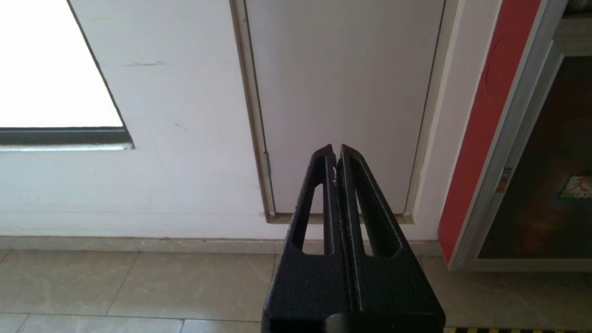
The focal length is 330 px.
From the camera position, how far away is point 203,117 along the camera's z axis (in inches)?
42.56

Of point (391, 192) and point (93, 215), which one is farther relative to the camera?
point (93, 215)

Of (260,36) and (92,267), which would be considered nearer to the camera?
(260,36)

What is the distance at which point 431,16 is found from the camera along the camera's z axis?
0.857 meters

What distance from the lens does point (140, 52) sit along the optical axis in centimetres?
96.8

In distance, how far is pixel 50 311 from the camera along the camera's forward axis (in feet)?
4.473

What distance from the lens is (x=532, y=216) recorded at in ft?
3.153

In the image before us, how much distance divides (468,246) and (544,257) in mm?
271

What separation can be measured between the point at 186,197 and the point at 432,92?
0.954 metres

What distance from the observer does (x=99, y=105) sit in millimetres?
1190

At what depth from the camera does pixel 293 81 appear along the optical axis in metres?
1.005

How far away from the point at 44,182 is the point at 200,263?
0.691m

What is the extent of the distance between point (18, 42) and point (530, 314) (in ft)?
6.308

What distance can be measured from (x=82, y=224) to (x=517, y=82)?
66.22 inches

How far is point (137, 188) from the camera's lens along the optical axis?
1320 mm

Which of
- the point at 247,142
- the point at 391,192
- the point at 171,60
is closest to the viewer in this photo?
the point at 171,60

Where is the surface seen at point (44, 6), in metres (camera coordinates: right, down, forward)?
(-0.724, -0.460, 0.994)

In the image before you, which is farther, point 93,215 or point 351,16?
point 93,215

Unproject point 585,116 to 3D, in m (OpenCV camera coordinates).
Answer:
(0.668, -0.115, 0.751)

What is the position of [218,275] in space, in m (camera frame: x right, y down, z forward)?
(-0.317, 0.452, 1.393)

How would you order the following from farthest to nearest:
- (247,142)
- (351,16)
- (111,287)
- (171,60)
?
(111,287)
(247,142)
(171,60)
(351,16)

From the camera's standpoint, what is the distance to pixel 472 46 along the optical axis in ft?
2.804

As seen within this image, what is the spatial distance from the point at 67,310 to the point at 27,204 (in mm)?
479
